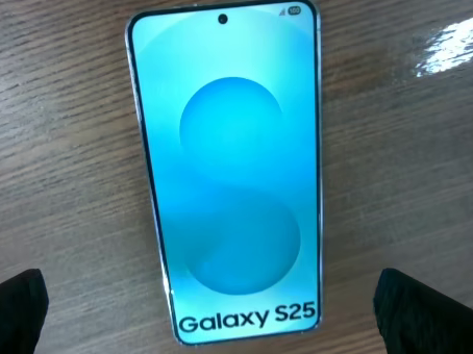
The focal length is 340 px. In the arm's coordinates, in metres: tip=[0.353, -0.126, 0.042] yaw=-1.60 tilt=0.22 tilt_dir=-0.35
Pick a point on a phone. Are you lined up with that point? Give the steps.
Phone: pixel (225, 58)
Going straight down, the gripper lands at: (203, 220)
Offset right in the picture ≈ 0.008 m
Offset up in the picture ≈ 0.064 m
Picture right, in the arm's axes = (cos(yaw), sin(yaw)) = (cos(-1.60), sin(-1.60)) = (-0.029, -1.000)
Picture up, in the arm's axes = (-sin(yaw), cos(yaw)) = (1.000, -0.029)
Move = offset right × picture right + offset up × picture up = 0.008 × (-0.029, -1.000) + 0.064 × (1.000, -0.029) = (0.064, -0.010) m
Goal = tip + move = (0.353, -0.126) + (0.064, -0.010) = (0.417, -0.136) m
Length of the move = √(0.064² + (-0.010)²) = 0.065 m
Lined up (within 0.02 m)? 0.065 ≥ 0.02, so no
